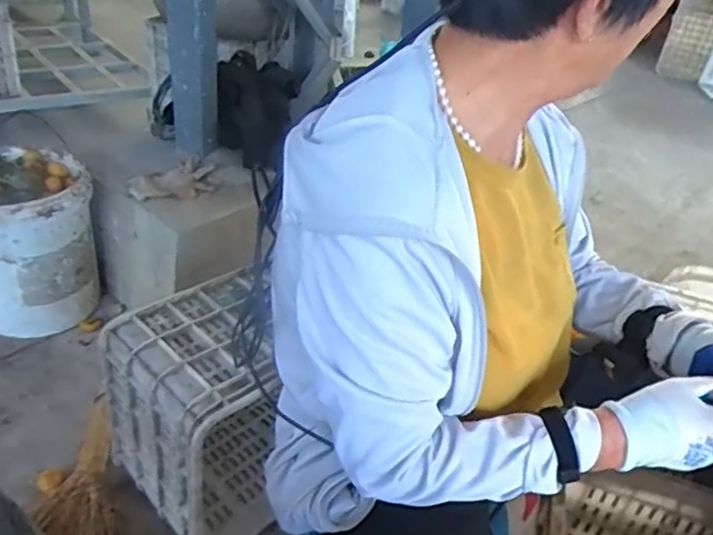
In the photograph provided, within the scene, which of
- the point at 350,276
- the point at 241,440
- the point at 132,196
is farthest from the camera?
the point at 132,196

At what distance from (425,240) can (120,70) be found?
2495 millimetres

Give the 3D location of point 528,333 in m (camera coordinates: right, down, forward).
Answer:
(0.176, 0.067, 0.634)

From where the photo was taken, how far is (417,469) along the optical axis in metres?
0.581

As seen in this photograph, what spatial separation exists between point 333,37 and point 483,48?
1.041m

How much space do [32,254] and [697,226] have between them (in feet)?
7.115

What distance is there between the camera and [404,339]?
547mm

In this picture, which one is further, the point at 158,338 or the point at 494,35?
the point at 158,338

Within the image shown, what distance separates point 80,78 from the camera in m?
2.612

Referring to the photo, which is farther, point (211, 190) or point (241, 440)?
point (211, 190)

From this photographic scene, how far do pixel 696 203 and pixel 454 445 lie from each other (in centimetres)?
226.7

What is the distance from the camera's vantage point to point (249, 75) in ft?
4.801

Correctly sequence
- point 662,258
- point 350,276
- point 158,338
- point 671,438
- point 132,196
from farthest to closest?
point 662,258 > point 132,196 > point 158,338 > point 671,438 > point 350,276

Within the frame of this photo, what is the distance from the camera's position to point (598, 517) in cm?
95.7

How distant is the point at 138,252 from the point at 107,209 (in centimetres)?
11.8

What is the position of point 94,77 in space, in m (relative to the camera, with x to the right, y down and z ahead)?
(-1.122, -0.815, 2.585)

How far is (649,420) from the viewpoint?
590 mm

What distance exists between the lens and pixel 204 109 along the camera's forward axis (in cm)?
143.3

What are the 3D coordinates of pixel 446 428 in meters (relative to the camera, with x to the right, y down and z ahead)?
(0.086, 0.155, 0.591)

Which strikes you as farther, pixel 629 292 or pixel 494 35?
pixel 629 292

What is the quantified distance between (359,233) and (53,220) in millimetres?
949

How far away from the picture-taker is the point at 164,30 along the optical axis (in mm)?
1721

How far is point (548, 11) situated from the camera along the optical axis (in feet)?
1.670
